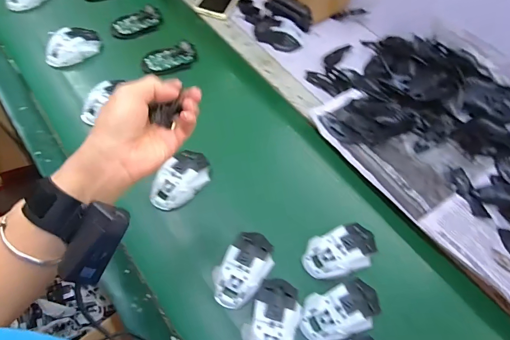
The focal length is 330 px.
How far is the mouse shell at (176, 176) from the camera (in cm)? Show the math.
Edges: (203, 154), (153, 206)
Physical size ≈ 11.8 cm
Size in pixels = sqrt((203 - 153)^2 + (206 - 154)^2) = 72 px
Depth = focal length * physical size / size in pixels = 330 * 11.8 / 72 = 54.1 cm
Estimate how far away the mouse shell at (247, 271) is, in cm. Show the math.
Edges: (264, 236), (219, 304)
Physical size ≈ 11.8 cm
Size in pixels = sqrt((264 - 219)^2 + (304 - 236)^2) = 82 px
Depth = focal length * physical size / size in pixels = 330 * 11.8 / 82 = 47.5 cm
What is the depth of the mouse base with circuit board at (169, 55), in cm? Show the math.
Edges: (142, 69), (196, 50)
Physical size ≈ 11.9 cm
Size in pixels = sqrt((196 - 142)^2 + (69 - 50)^2) = 57 px
Depth = focal length * physical size / size in pixels = 330 * 11.9 / 57 = 68.9 cm
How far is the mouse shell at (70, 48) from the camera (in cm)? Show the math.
Edges: (45, 47), (102, 47)
Physical size ≈ 11.5 cm
Size in pixels = 102 - 45 = 57 px
Depth = focal length * physical size / size in pixels = 330 * 11.5 / 57 = 66.6 cm
